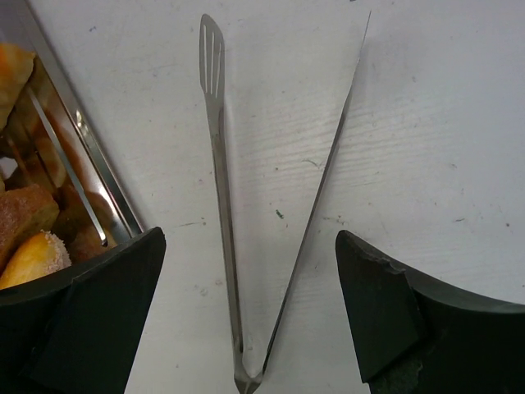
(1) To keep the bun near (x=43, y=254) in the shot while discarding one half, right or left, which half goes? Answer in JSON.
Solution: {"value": "right"}
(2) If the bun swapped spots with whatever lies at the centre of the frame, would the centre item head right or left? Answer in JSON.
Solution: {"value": "left"}
